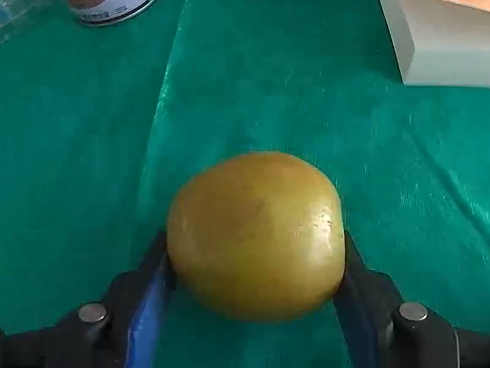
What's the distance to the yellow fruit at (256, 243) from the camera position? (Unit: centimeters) Approximately 8.5 centimeters.
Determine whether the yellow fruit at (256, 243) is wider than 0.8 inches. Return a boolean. True
